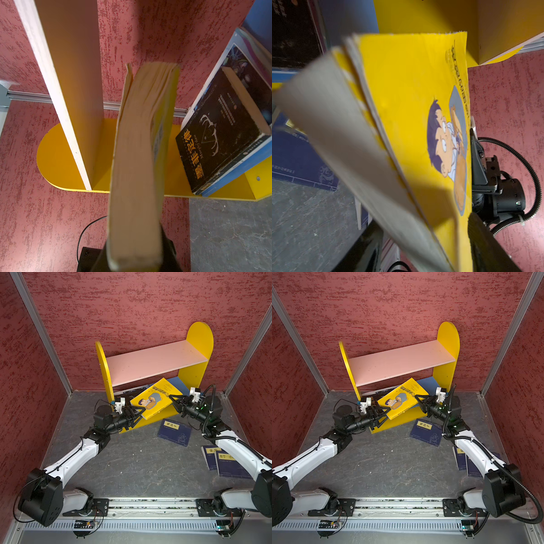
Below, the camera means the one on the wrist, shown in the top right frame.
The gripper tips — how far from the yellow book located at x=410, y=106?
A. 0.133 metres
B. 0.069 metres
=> B
